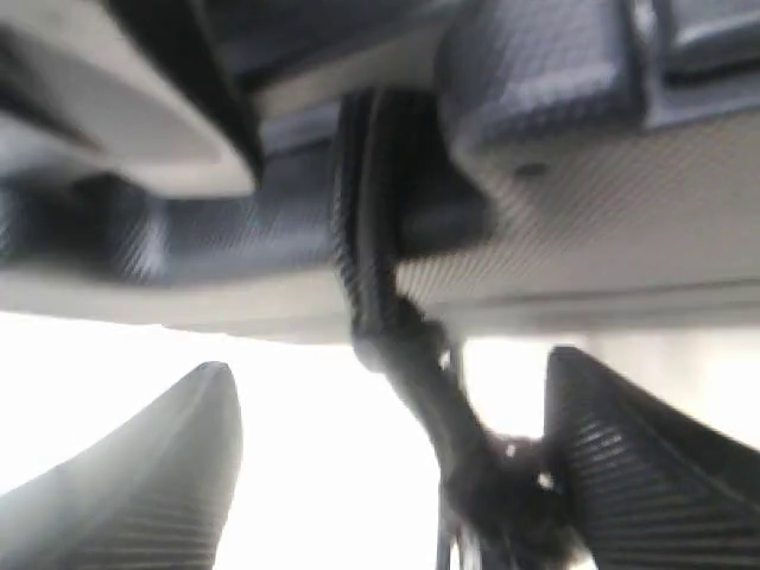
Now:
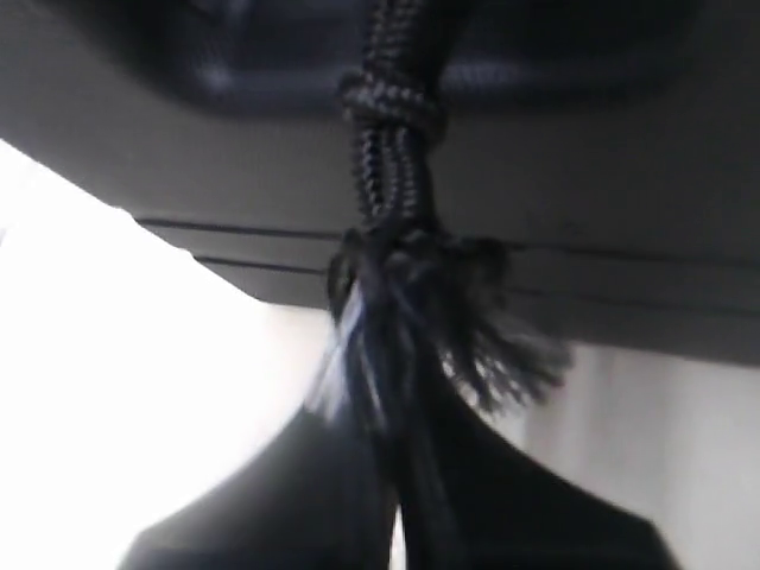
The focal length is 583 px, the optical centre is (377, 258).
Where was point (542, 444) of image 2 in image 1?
hidden
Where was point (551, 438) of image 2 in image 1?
hidden
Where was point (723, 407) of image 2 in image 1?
[741, 327]
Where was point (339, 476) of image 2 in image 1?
on the gripper
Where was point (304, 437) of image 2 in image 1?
on the gripper
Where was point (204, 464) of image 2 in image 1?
[271, 468]
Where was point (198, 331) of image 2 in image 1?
[236, 346]
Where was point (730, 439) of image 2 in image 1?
[753, 358]
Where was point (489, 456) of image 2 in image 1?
on the gripper
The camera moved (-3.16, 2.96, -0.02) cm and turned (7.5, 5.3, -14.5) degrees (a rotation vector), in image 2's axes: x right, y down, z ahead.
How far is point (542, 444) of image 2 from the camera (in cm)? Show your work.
Match in image 1: hidden, so can't triangulate
Depth: about 24.8 cm
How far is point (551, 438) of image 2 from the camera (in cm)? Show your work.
Match in image 1: hidden, so can't triangulate
Depth: about 24.8 cm
